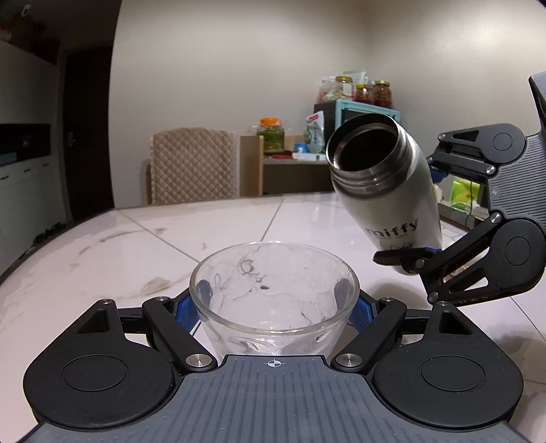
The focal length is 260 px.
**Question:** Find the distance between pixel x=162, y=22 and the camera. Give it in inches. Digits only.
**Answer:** 37.4

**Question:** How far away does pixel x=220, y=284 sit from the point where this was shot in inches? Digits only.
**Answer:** 5.2

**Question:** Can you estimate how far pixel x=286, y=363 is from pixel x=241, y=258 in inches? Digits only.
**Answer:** 3.2

